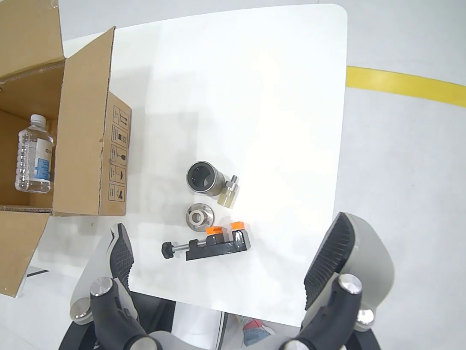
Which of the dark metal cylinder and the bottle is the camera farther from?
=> The bottle
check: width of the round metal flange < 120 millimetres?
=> Yep
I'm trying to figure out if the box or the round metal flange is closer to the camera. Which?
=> The box
